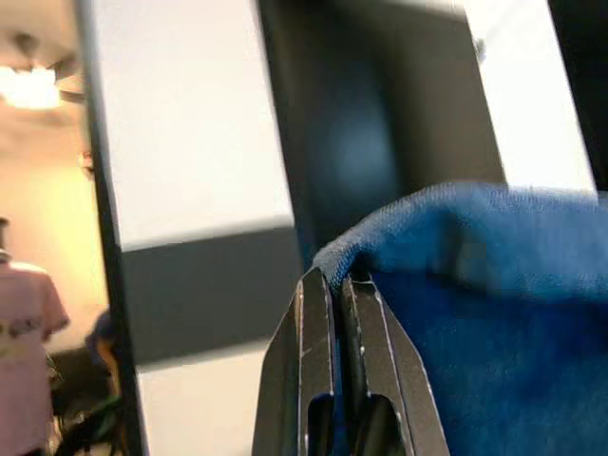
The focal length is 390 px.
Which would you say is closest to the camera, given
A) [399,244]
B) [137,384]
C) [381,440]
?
[381,440]

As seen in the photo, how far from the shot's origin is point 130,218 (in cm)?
76.8

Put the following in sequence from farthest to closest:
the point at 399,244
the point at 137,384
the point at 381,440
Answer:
the point at 137,384 > the point at 399,244 > the point at 381,440

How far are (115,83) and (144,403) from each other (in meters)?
0.63

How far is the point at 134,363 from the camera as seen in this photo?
722 mm

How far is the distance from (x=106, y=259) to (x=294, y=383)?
0.78 m

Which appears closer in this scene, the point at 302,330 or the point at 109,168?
the point at 302,330

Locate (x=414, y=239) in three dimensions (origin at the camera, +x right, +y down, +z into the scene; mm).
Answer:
(28, 3, 102)

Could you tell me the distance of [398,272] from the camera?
104 mm

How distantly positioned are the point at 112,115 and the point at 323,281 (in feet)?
2.77

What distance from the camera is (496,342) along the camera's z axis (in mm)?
106

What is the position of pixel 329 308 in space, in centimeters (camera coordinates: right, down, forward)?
(0.5, 1.7, 8.4)

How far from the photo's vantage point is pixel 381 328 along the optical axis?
78 millimetres

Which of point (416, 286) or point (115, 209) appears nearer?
point (416, 286)

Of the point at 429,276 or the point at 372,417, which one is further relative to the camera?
the point at 429,276

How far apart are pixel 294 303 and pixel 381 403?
28mm

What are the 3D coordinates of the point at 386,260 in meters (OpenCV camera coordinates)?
(0.021, 0.008, 0.101)

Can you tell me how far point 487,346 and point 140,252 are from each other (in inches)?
29.63

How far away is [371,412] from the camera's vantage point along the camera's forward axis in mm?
67

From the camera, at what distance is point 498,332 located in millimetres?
107

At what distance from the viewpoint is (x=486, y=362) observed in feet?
0.34

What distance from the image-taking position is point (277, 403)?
0.07 meters

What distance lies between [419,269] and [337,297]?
1.15 inches
